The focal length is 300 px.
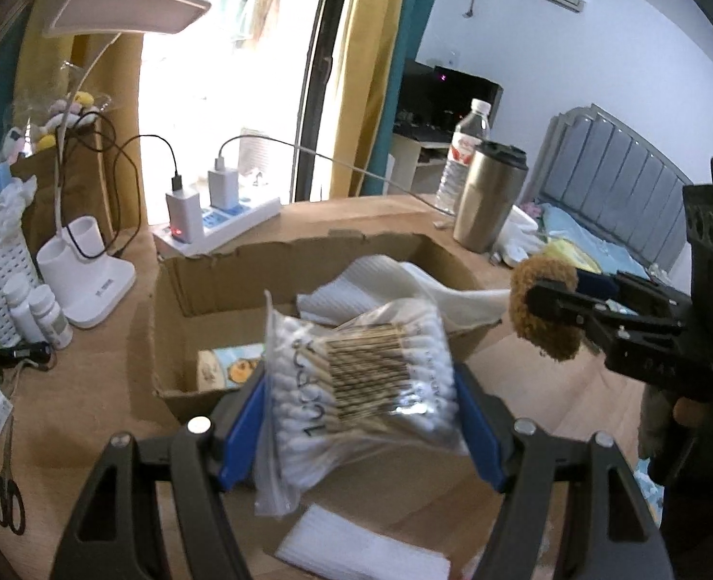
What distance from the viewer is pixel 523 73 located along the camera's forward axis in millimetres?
1331

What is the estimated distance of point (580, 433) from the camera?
0.682ft

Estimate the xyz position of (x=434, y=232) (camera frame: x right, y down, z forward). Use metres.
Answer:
(0.125, -0.093, 0.458)

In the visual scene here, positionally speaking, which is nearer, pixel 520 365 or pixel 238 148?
pixel 520 365

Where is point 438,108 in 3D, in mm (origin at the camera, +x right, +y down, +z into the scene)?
(504, -1132, 1534)

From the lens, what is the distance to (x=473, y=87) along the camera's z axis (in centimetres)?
136.8

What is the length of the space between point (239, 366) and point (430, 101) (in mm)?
1877

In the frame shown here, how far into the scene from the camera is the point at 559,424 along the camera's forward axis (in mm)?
217

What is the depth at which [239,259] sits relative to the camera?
0.762 feet

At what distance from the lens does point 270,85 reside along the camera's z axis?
1.204 meters

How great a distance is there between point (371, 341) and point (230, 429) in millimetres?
57

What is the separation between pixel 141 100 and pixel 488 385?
2061mm

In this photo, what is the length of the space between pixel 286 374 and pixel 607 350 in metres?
0.146

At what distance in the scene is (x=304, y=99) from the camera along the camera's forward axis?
997mm

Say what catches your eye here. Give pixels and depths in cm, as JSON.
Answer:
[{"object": "small tissue pack", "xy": [233, 364], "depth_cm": 18.8}, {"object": "plush", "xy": [548, 339], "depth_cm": 15.3}, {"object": "open cardboard box", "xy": [209, 276], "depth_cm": 22.7}, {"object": "power strip", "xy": [218, 223], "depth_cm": 33.3}, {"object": "white cloth", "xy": [401, 290], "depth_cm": 25.0}]

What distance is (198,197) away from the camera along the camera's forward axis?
27.6 cm

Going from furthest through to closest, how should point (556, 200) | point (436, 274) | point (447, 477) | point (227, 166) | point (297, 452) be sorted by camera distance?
point (556, 200) > point (227, 166) > point (436, 274) > point (447, 477) > point (297, 452)

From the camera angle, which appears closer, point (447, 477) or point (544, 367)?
point (447, 477)
